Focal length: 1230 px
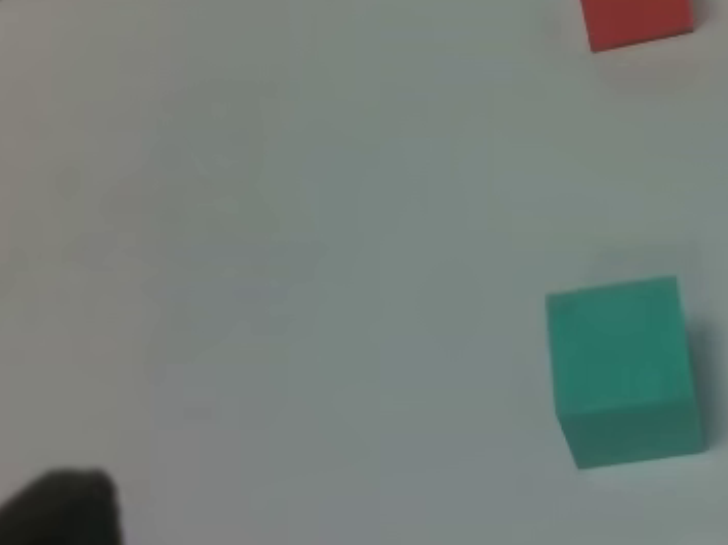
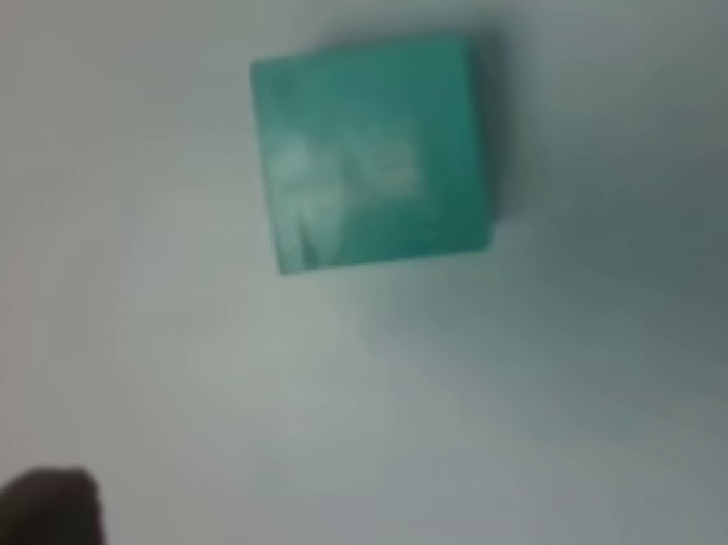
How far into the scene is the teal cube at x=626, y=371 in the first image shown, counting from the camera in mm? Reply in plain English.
Approximately 349 mm.
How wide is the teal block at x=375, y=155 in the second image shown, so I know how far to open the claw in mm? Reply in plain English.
Looks like 41 mm.
